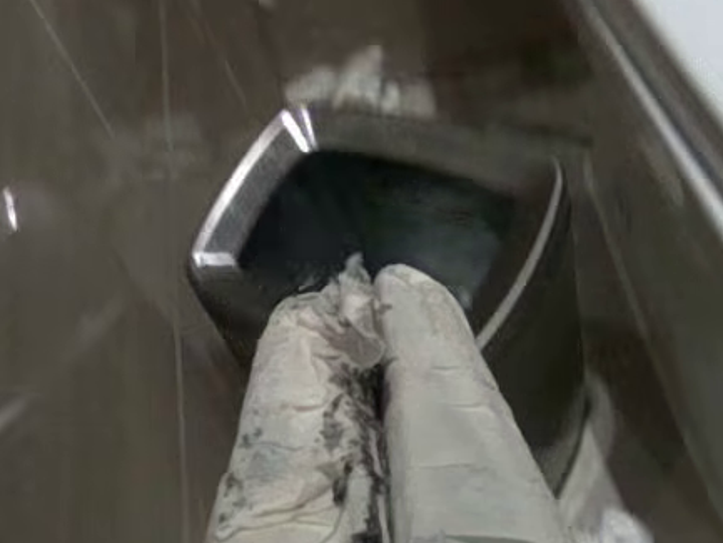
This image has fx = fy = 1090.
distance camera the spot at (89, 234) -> It's 24.0 in away.
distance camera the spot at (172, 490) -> It's 24.9 in away.
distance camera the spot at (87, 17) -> It's 28.0 in away.
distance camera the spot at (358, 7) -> It's 44.1 in away.
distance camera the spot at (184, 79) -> It's 37.2 in away.
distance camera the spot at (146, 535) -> It's 22.2 in away.
